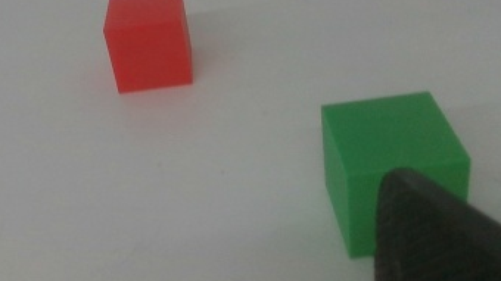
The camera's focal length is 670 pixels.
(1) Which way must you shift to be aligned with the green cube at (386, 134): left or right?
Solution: right
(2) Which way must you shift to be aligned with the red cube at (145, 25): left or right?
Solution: left
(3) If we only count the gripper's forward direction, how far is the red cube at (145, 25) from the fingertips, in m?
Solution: 0.289m
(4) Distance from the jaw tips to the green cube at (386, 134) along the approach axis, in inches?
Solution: 6.1in
